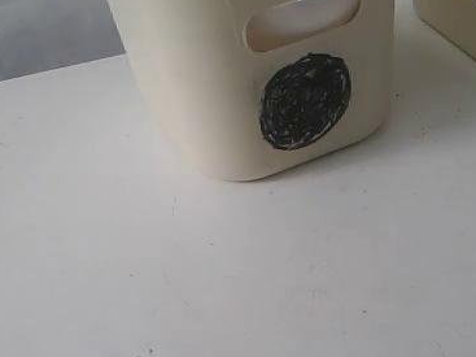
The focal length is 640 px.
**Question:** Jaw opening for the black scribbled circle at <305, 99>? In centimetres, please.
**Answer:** Something like 6.9 centimetres.

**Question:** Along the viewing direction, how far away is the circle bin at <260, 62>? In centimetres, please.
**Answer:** Maybe 39.8 centimetres.

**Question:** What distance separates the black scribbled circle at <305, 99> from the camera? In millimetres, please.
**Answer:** Somewhere near 430 millimetres.

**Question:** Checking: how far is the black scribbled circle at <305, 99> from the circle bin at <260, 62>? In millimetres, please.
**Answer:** Around 47 millimetres.

